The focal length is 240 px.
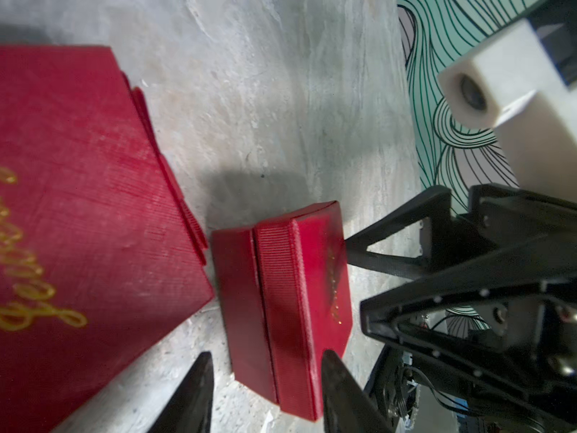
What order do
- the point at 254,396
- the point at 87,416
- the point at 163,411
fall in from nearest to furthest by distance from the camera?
the point at 163,411 → the point at 87,416 → the point at 254,396

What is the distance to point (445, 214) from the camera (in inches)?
7.08

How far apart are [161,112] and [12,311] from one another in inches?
3.64

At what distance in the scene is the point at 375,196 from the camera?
1.052 ft

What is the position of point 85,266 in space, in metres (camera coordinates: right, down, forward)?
(-0.055, 0.013, 0.060)

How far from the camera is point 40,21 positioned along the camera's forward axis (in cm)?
8.0

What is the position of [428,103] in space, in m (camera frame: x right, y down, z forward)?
(0.282, -0.215, 0.529)

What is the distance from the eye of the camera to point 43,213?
5.5 centimetres

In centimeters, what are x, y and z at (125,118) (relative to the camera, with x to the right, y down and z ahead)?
(-5.2, -2.9, 7.3)

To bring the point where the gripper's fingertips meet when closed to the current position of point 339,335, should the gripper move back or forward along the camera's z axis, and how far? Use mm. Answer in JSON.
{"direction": "forward", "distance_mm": 46}

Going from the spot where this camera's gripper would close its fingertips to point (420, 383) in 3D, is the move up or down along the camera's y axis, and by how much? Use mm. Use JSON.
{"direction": "down", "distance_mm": 149}

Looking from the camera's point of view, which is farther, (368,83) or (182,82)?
(368,83)

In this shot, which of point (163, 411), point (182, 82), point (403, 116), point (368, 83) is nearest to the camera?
point (163, 411)

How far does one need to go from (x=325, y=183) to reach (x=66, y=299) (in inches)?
7.78

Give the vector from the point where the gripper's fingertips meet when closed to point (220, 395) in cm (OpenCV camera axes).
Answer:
(-2.8, 3.9, 3.4)

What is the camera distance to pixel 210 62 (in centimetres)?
13.7

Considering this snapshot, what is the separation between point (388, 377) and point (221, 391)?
0.236m

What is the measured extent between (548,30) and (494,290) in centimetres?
9.7

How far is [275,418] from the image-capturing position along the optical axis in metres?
0.159

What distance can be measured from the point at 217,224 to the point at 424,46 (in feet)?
1.878

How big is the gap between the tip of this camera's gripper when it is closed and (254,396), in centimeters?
7.5

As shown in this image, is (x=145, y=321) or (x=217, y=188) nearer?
(x=145, y=321)

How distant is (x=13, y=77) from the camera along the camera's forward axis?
55 mm

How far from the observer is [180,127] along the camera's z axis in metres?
0.120

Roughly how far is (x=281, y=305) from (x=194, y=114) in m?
0.101

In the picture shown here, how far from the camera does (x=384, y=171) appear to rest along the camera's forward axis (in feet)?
1.155

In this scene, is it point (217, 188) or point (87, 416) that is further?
point (217, 188)
